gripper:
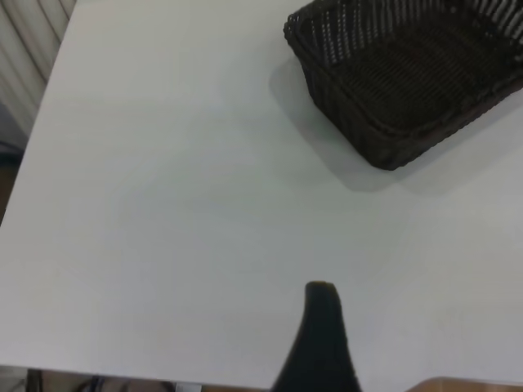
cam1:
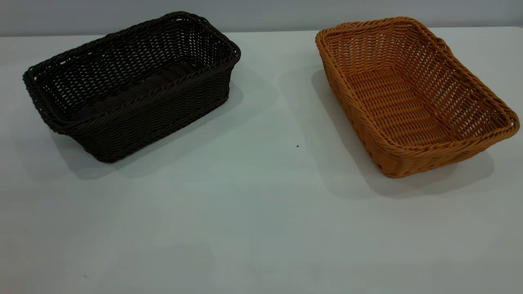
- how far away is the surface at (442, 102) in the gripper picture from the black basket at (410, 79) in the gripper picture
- The distance from the black basket at (410, 79) in the gripper picture to the surface at (442, 102) in the gripper picture is 1.9 in.
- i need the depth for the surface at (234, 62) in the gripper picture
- The scene depth at the surface at (234, 62) in the gripper picture is 24.0 in.
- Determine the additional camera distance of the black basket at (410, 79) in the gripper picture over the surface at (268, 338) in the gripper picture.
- Compared with the surface at (268, 338) in the gripper picture, the black basket at (410, 79) in the gripper picture is farther from the lens by 4.4 in.
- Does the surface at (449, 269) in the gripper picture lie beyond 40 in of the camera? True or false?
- false
